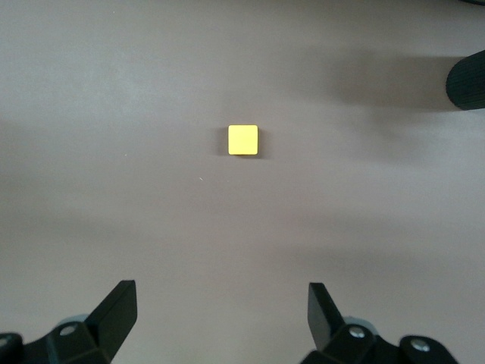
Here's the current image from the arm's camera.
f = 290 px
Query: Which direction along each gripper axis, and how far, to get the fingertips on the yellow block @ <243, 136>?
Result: 0.5 in right / 3.9 in up / 14.0 in forward.
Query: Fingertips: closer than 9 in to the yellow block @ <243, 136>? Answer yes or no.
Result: No.
